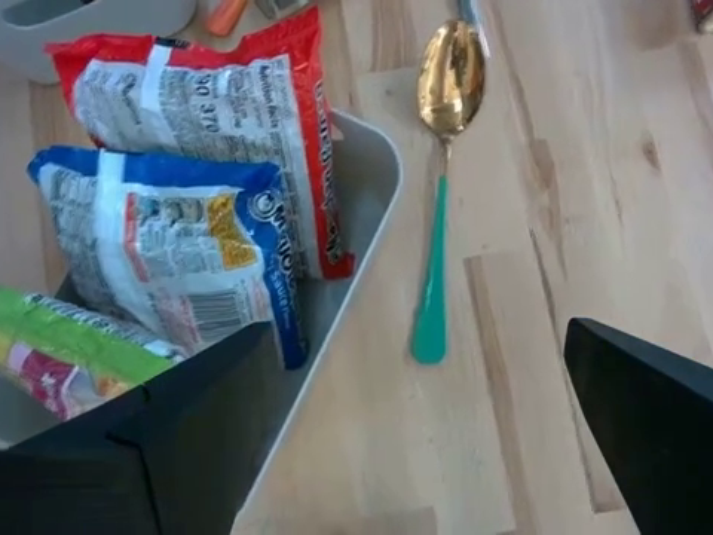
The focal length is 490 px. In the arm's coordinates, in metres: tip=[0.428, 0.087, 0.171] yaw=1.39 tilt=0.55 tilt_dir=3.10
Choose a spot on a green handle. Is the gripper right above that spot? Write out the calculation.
Green handle: at (430, 320)
Going straight down, the gripper lands at: (430, 351)
Offset right in the picture ≈ 0.001 m
Offset up in the picture ≈ 0.017 m
Picture right, in the arm's axes = (cos(yaw), sin(yaw)) = (cos(1.39), sin(1.39)) = (0.180, 0.984)
Picture up, in the arm's axes = (-sin(yaw), cos(yaw)) = (-0.984, 0.180)
Move = offset right × picture right + offset up × picture up = 0.001 × (0.180, 0.984) + 0.017 × (-0.984, 0.180) = (-0.017, 0.004) m
Target = tip + move = (0.428, 0.087) + (-0.017, 0.004) = (0.411, 0.091) m
Distance to move = √((-0.017)² + 0.004²) = 0.017 m
Lined up (within 0.02 m)? 0.017 < 0.02, so yes
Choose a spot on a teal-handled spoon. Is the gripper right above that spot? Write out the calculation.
Teal-handled spoon: at (453, 58)
Going straight down, the gripper lands at: (430, 351)
Offset right in the picture ≈ 0.016 m
Offset up in the picture ≈ 0.166 m
Picture right, in the arm's axes = (cos(yaw), sin(yaw)) = (cos(1.39), sin(1.39)) = (0.180, 0.984)
Picture up, in the arm's axes = (-sin(yaw), cos(yaw)) = (-0.984, 0.180)
Move = offset right × picture right + offset up × picture up = 0.016 × (0.180, 0.984) + 0.166 × (-0.984, 0.180) = (-0.160, 0.046) m
Target = tip + move = (0.428, 0.087) + (-0.160, 0.046) = (0.268, 0.133) m
Distance to move = √((-0.160)² + 0.046²) = 0.166 m
Lined up (within 0.02 m)? 0.166 ≥ 0.02, so no
